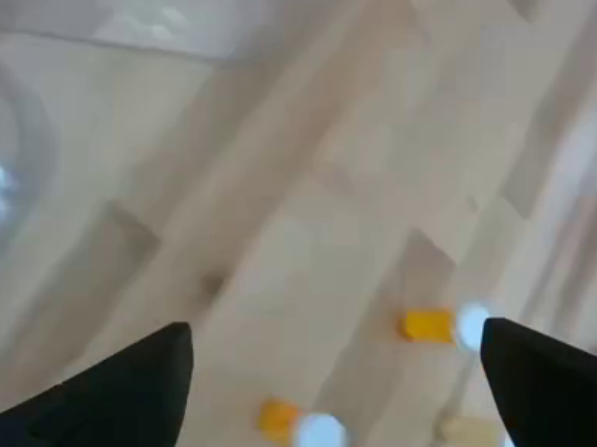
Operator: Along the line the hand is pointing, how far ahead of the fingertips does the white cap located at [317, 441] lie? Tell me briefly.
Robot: 0.095 m ahead.
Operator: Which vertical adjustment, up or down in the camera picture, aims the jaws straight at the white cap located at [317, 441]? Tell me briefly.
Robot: Down, as the camera sees it.
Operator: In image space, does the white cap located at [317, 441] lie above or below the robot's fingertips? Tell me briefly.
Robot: In the camera image, the white cap located at [317, 441] is below the robot's fingertips.
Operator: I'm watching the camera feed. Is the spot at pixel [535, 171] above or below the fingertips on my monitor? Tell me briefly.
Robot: The spot at pixel [535, 171] appears above the fingertips in the image.
